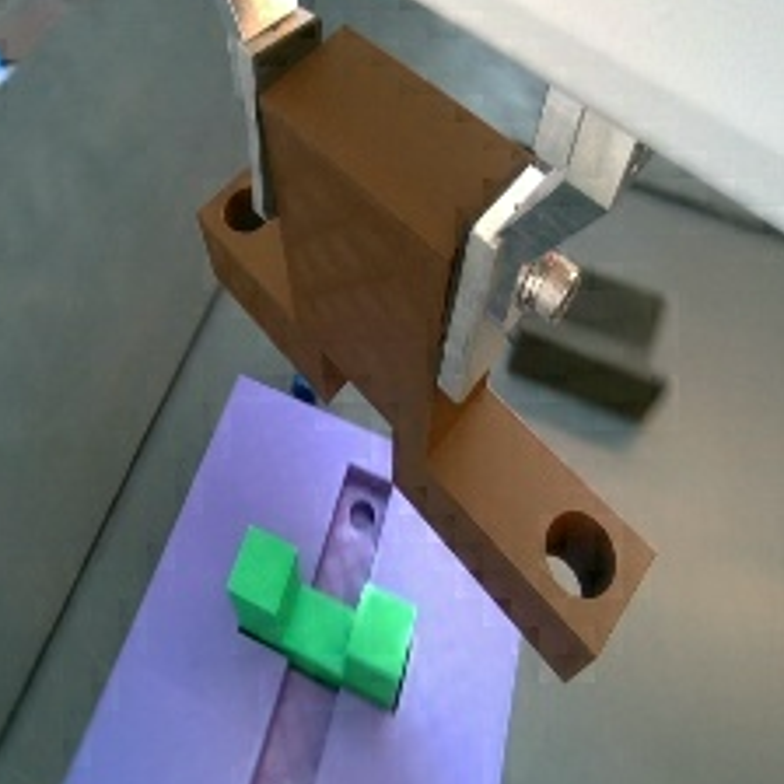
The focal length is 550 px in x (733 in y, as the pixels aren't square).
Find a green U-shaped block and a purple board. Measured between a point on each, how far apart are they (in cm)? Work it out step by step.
Green U-shaped block: pixel (362, 649), depth ~ 28.8 cm
Purple board: pixel (180, 726), depth ~ 32.0 cm
Gap across the image ~ 11.5 cm
Depth gap = 32.0 - 28.8 = 3.2 cm
Distance = sqrt(gap across the image**2 + depth gap**2) = sqrt(11.5**2 + 3.2**2) = 11.9 cm
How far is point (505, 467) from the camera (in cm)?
17.7
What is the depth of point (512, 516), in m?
0.171
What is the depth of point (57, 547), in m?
0.398
